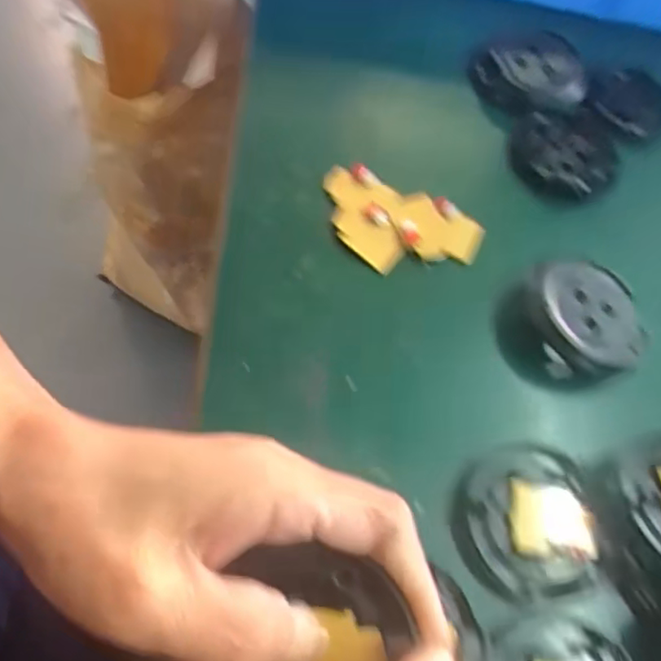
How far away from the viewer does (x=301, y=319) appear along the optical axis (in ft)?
0.978

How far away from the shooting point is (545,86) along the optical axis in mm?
410

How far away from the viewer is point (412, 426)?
33.3cm

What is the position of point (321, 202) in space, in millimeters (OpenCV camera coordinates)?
(-5, -73, 345)

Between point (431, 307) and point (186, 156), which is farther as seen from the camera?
point (186, 156)

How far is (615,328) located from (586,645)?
0.158 metres

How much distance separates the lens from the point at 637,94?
0.433 m

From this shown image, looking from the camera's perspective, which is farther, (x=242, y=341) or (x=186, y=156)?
(x=186, y=156)

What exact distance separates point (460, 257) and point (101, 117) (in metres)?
0.313

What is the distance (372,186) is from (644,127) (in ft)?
0.732

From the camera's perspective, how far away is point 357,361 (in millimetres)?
305

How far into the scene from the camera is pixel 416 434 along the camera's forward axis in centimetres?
33.5

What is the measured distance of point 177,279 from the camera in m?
0.773

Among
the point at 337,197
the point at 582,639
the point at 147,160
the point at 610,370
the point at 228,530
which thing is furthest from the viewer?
the point at 147,160

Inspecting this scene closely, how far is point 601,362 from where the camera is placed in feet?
1.016

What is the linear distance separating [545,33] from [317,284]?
294 millimetres

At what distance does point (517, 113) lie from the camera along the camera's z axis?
41.1 centimetres

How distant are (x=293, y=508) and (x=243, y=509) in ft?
0.044

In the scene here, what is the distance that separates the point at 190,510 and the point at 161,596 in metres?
0.021

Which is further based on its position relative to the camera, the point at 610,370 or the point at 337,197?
the point at 337,197

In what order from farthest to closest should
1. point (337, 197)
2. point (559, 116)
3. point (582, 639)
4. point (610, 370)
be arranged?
point (559, 116)
point (337, 197)
point (610, 370)
point (582, 639)

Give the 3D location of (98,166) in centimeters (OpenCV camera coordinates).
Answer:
(-20.3, -14.3, 52.3)

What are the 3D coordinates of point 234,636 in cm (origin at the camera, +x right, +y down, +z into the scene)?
(-2.4, 7.6, 14.8)
